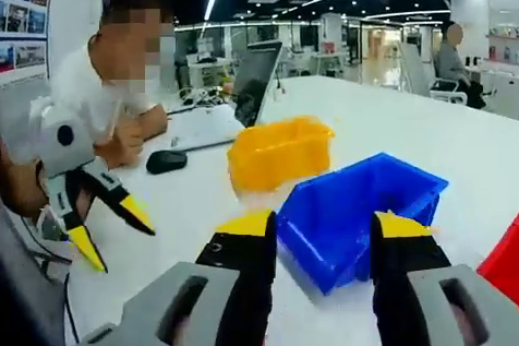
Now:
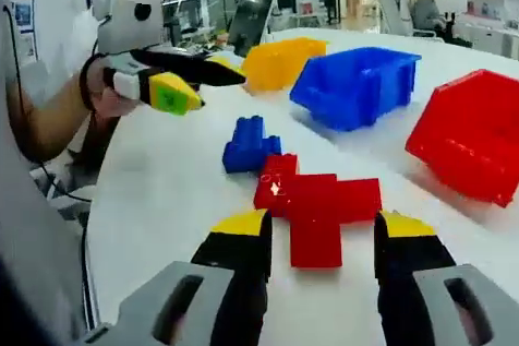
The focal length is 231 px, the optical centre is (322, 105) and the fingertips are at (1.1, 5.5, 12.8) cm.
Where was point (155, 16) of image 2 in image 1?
[80, 141]
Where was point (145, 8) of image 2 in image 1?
[68, 133]
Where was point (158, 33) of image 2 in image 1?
[87, 152]
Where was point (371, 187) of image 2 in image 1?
out of view
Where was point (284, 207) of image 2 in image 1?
out of view
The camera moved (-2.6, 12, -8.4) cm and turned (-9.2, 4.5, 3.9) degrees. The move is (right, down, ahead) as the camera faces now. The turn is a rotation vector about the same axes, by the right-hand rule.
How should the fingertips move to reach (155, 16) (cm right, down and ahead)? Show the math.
Match in image 1: (80, 141)
Lens distortion: too large to triangulate
Depth by eye ≈ 18.7 cm
Right of the camera ≈ -18.1 cm
Down from the camera ≈ -9.6 cm
Offset = (right, down, depth) − fingertips = (-18.1, -9.6, 18.7) − (1.1, 5.5, 12.8) = (-19.2, -15.1, 5.9) cm
Would the fingertips close on that exact spot? no
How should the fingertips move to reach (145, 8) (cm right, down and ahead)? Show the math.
Match in image 1: (68, 133)
Lens distortion: too large to triangulate
Depth by eye ≈ 17.0 cm
Right of the camera ≈ -18.4 cm
Down from the camera ≈ -10.1 cm
Offset = (right, down, depth) − fingertips = (-18.4, -10.1, 17.0) − (1.1, 5.5, 12.8) = (-19.5, -15.6, 4.2) cm
Would the fingertips close on that exact spot? no
